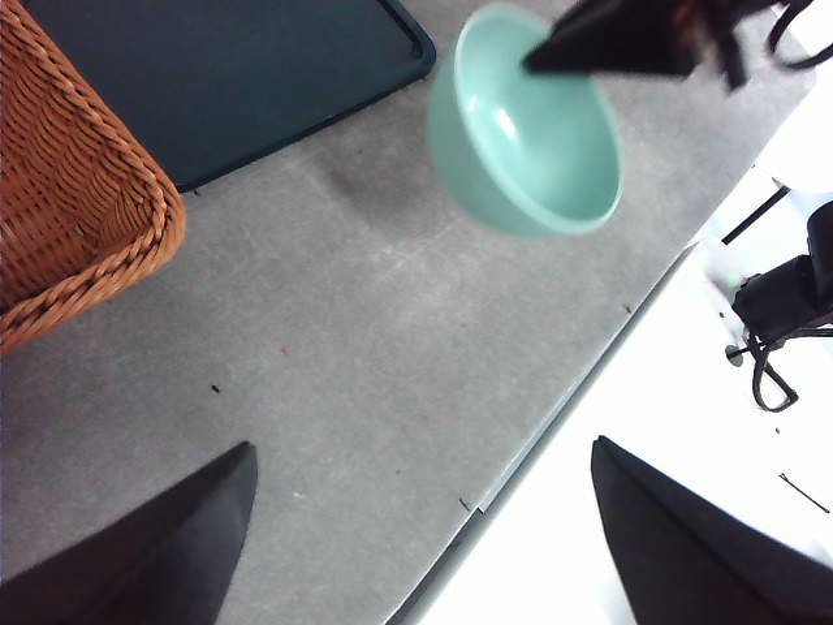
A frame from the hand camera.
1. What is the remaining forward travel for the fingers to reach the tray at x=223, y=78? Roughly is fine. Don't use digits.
thirty-one centimetres
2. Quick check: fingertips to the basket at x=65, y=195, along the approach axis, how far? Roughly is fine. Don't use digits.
twenty centimetres
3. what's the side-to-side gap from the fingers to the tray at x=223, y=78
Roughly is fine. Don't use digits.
left by thirteen centimetres
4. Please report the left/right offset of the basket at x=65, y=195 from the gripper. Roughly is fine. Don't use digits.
left by nineteen centimetres
